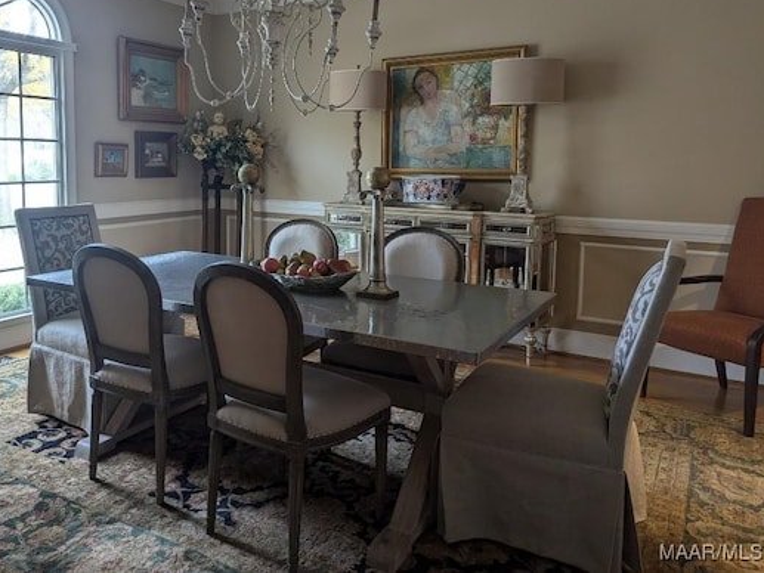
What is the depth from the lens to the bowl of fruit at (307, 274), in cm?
258.4
